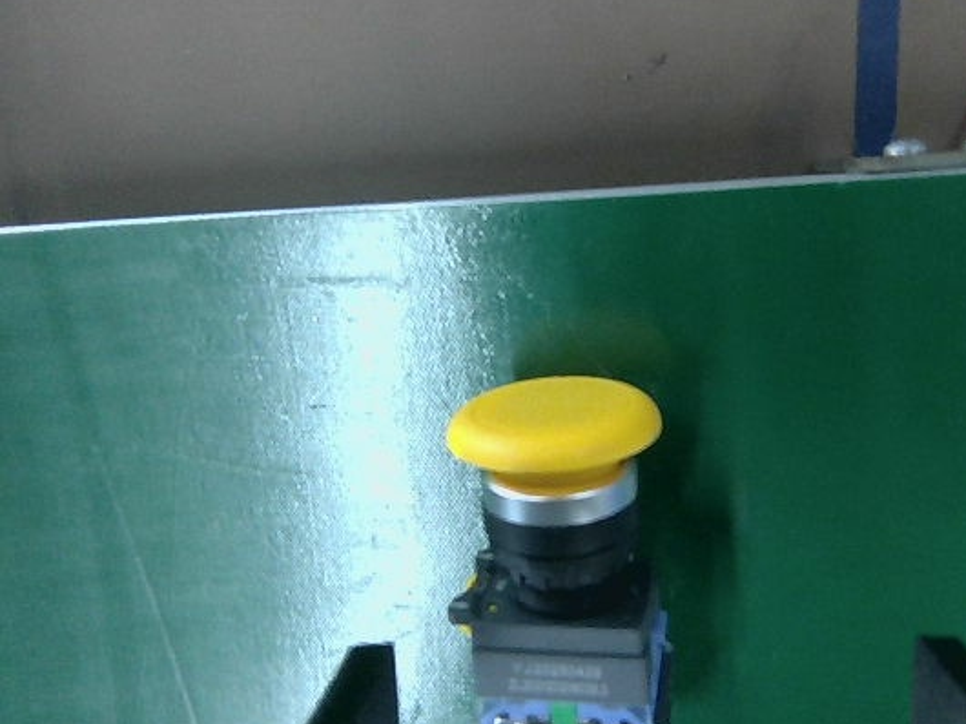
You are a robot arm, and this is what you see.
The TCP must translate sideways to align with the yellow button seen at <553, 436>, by 1.8 centimeters to the left.
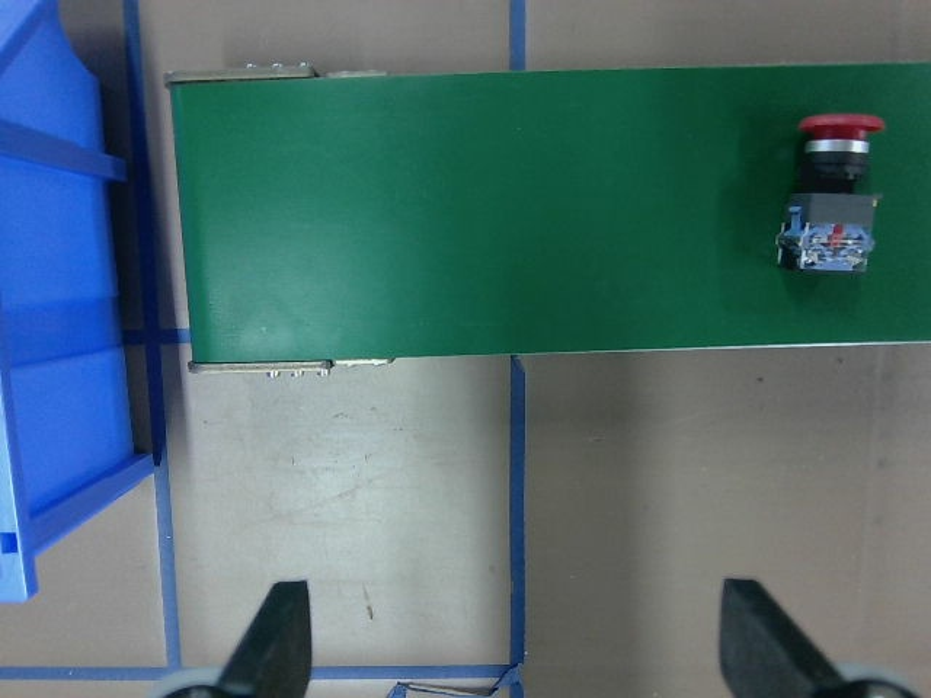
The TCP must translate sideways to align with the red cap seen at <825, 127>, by 16.9 centimeters to the right.
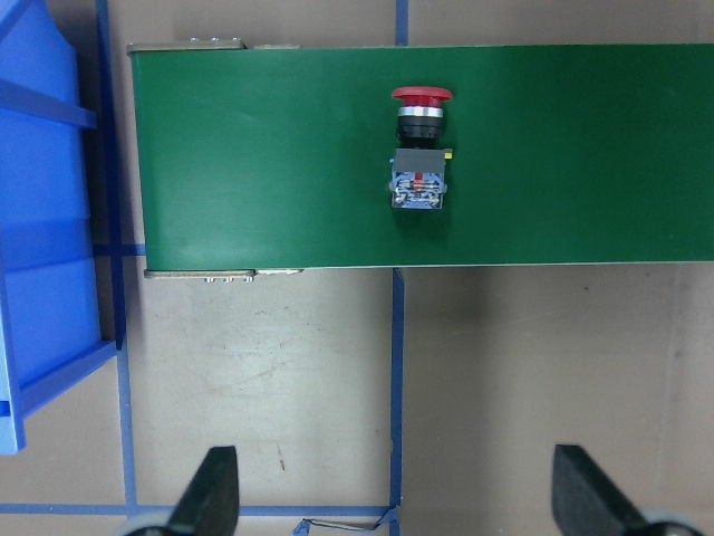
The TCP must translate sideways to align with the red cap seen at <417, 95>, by 2.5 centimeters to the right.
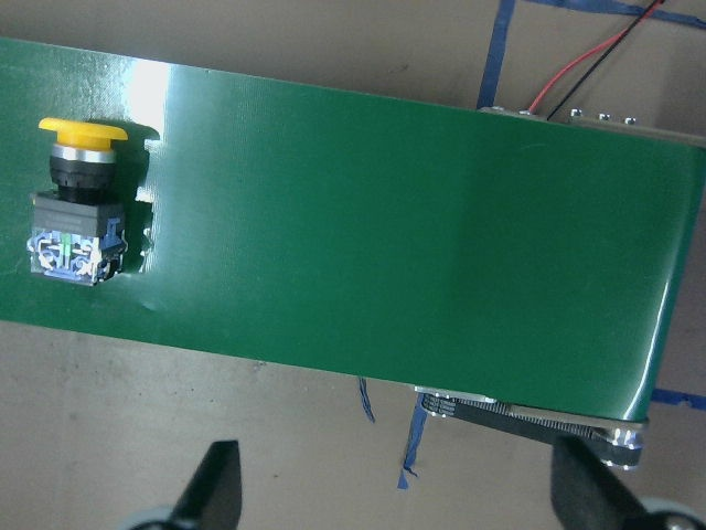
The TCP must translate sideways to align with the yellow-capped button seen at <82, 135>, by 14.7 centimeters to the left.
